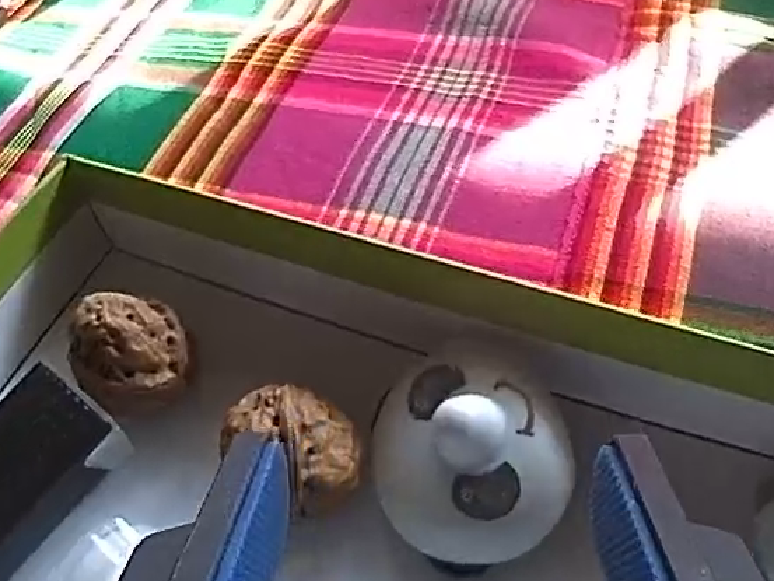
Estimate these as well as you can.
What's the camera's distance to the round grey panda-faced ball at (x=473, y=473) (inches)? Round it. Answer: 6 in
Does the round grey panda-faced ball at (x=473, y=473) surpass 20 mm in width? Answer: Yes
